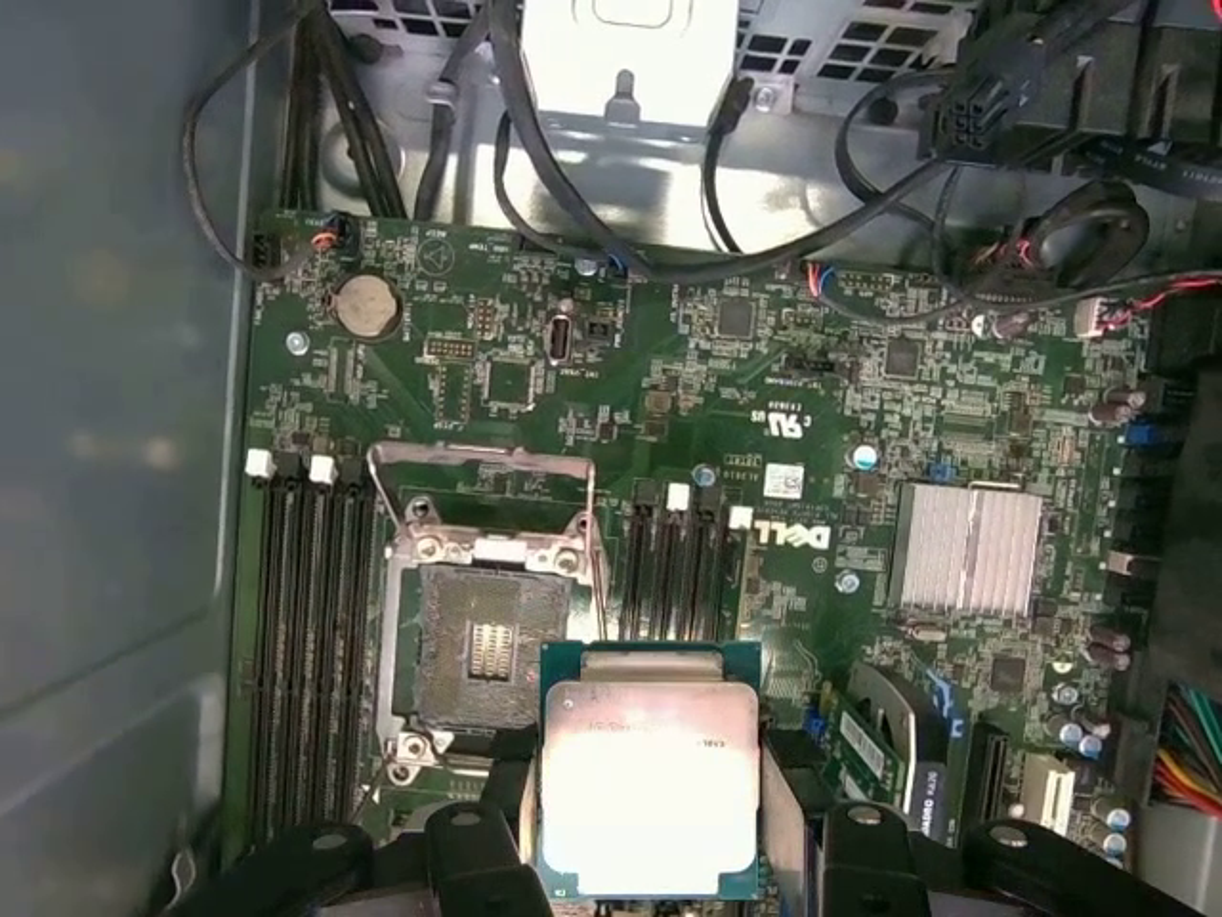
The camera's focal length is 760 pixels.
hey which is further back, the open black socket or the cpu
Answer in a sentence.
Between the open black socket and the cpu, the greater distance from the camera belongs to the open black socket.
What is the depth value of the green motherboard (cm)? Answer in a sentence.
The photo places the green motherboard at a depth of 26.0cm.
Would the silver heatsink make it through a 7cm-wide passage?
yes
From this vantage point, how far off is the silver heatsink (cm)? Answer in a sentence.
Seen from the camera, the silver heatsink lies at a depth of 25.3cm.
